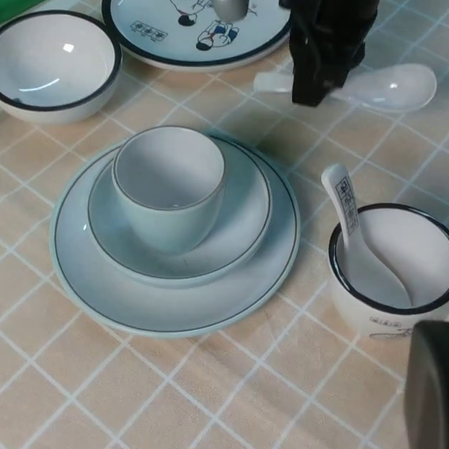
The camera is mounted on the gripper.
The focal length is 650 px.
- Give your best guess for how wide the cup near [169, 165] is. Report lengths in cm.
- 6.8 cm
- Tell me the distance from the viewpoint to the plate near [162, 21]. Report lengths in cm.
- 63.0 cm
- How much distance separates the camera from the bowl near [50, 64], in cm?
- 56.1 cm
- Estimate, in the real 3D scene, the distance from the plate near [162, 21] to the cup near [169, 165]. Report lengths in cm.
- 24.7 cm
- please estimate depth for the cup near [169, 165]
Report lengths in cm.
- 43.4 cm
